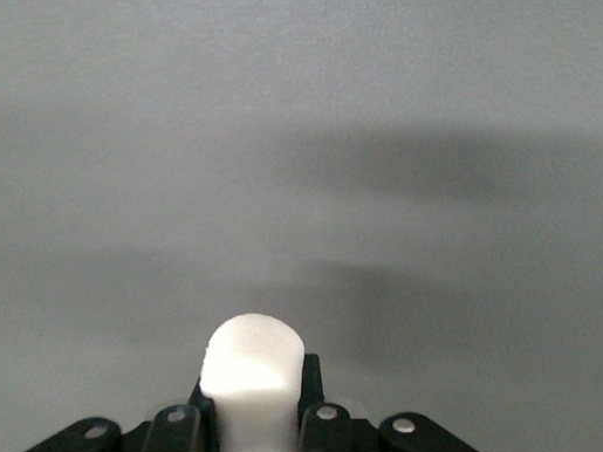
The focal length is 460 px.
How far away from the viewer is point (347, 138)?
0.739 ft

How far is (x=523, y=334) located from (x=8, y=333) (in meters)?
0.313

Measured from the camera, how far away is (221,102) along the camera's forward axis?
0.225 meters

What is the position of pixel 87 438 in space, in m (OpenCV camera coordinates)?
(-0.051, 0.051, 0.107)

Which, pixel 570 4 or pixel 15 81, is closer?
pixel 570 4

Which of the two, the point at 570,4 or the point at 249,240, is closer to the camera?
the point at 570,4

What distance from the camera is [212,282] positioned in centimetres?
25.9

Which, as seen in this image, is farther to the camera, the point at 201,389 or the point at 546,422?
the point at 546,422

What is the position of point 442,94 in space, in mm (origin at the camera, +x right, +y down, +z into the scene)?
(66, -62, 215)

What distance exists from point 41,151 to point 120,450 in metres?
0.189

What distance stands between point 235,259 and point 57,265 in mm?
108

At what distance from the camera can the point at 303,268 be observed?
9.88 inches

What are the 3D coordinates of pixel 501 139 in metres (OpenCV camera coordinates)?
(0.096, -0.041, 0.219)

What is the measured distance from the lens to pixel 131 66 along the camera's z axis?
22.3cm

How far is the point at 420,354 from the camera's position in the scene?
262mm

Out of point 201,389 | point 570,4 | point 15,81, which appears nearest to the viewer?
point 201,389

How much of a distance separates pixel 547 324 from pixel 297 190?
155mm

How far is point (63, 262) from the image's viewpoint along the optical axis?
26.4 centimetres

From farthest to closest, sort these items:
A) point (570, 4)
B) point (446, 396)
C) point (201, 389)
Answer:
1. point (446, 396)
2. point (570, 4)
3. point (201, 389)

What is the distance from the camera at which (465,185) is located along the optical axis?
0.228 meters

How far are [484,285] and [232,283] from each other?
138mm

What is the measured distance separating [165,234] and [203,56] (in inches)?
3.82

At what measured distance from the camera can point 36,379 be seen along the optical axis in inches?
11.65
